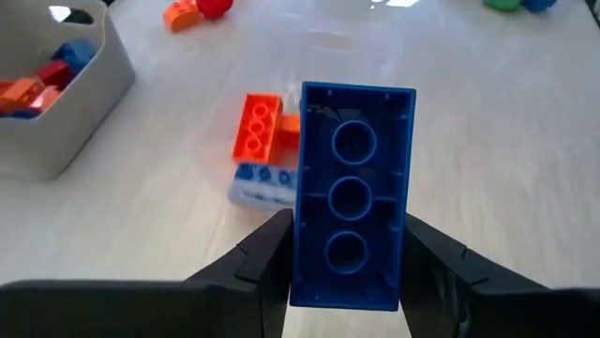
The horizontal direction the orange block at column 22, row 93 must move in the image to reach the blue block at column 357, row 116 is right.
If the red block at column 54, row 74 were picked up and set down at the blue block at column 357, row 116, it would have traveled across the image to the right.
the depth move for the blue block at column 357, row 116 to reach the orange block at column 22, row 93, relative to the camera, is farther
the red block at column 54, row 74 is the destination; in depth from the camera, the blue block at column 357, row 116 goes farther
